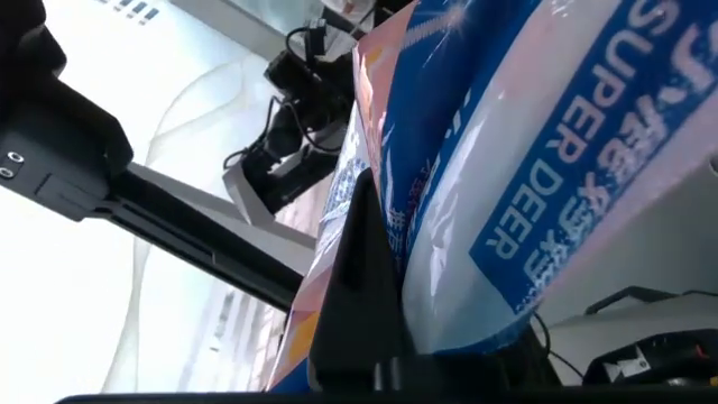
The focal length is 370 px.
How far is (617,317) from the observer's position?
0.99 metres

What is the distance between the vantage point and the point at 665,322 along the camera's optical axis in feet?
2.93

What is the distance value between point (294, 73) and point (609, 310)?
1.09 m

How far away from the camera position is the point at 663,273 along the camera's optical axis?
1.05 metres

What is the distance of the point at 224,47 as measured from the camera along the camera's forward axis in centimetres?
212.3

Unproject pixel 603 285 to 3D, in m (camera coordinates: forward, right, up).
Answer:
(1.179, 0.792, -0.274)

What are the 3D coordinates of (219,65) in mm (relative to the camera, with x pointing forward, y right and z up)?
(2090, -794, 776)

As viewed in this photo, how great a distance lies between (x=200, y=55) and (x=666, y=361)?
7.549 feet

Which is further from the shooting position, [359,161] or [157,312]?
[157,312]

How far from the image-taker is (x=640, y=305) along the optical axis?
981 mm

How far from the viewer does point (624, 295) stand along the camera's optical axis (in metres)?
1.09

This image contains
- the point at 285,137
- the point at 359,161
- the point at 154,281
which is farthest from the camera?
the point at 154,281

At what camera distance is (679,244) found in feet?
3.42

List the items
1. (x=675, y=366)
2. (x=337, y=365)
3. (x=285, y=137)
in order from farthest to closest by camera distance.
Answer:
(x=675, y=366), (x=285, y=137), (x=337, y=365)

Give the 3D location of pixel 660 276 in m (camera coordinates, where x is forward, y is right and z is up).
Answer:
(1.051, 0.873, -0.218)

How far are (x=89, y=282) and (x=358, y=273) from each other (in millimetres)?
1788

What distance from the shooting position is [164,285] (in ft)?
5.05

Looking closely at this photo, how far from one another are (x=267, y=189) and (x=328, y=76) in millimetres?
230

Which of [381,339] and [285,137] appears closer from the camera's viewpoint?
[381,339]

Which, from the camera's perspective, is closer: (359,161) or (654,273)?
(359,161)

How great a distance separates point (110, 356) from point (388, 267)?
1.83m

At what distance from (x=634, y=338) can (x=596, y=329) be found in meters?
0.10

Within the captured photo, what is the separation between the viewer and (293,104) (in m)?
0.56
